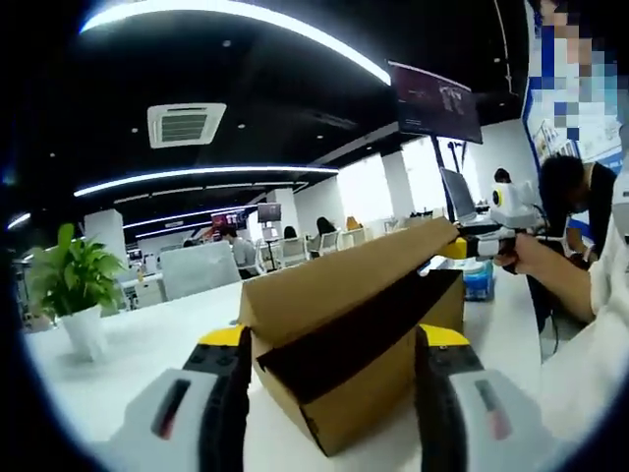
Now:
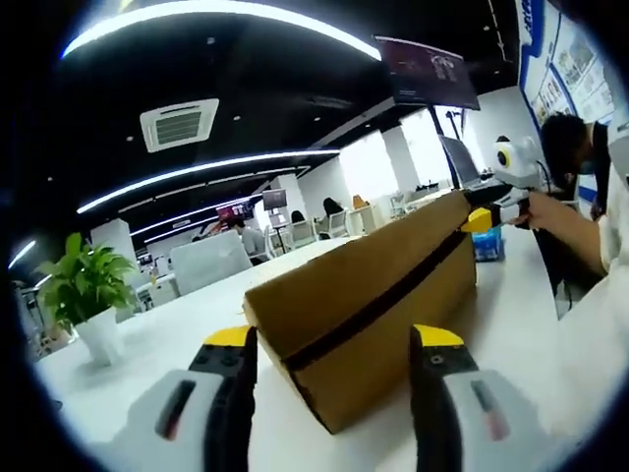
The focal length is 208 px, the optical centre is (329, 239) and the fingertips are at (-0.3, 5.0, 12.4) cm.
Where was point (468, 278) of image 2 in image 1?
[456, 313]
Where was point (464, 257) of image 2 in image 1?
[455, 294]
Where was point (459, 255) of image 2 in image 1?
[451, 292]
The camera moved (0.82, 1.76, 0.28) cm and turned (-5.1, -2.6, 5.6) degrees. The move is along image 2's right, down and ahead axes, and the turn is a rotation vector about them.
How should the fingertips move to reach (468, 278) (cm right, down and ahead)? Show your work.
Same point in image 1: (456, 313)
Lens distortion: too large to triangulate
Depth by eye ≈ 24.9 cm
Right of the camera ≈ 20.1 cm
Down from the camera ≈ 5.7 cm
Offset = (right, down, depth) − fingertips = (20.1, 5.7, 24.9) − (-0.3, 5.0, 12.4) = (20.4, 0.7, 12.5) cm
Between the fingers? no
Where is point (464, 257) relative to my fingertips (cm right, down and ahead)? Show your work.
Same point in image 1: (455, 294)
Lens distortion: too large to triangulate
Depth by eye ≈ 23.3 cm
Right of the camera ≈ 17.9 cm
Down from the camera ≈ 2.4 cm
Offset = (right, down, depth) − fingertips = (17.9, 2.4, 23.3) − (-0.3, 5.0, 12.4) = (18.2, -2.6, 10.9) cm
Between the fingers? no
